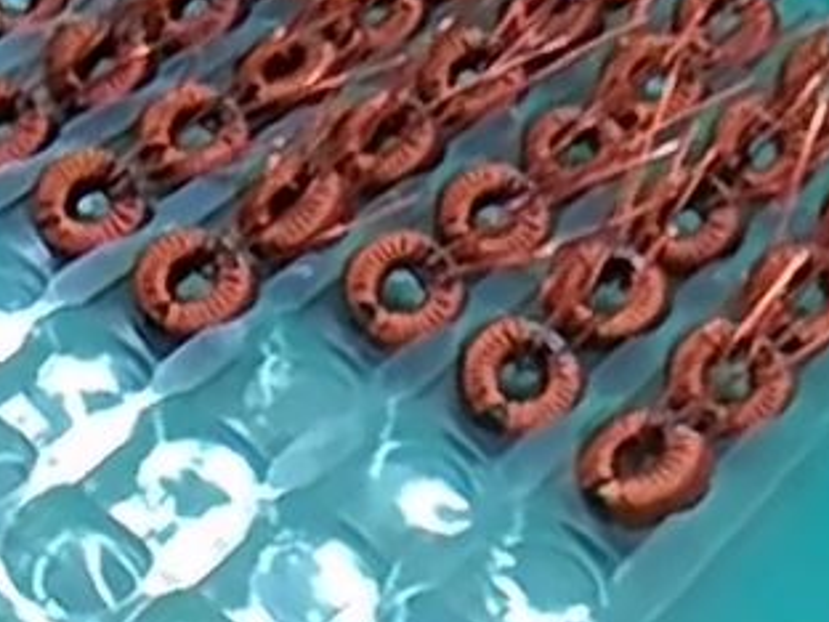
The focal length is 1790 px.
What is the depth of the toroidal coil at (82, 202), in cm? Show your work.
Edge pixels: (35, 225), (136, 179)
Actual size ≈ 2.6 cm
Apparent size = √((136 − 35)² + (225 − 179)²) = 111 px
Depth = focal length × actual size / apparent size = 1790 × 2.6 / 111 = 41.9 cm
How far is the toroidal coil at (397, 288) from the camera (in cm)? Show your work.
Edge pixels: (351, 316), (449, 257)
Actual size ≈ 2.7 cm
Apparent size = √((449 − 351)² + (316 − 257)²) = 114 px
Depth = focal length × actual size / apparent size = 1790 × 2.7 / 114 = 42.4 cm
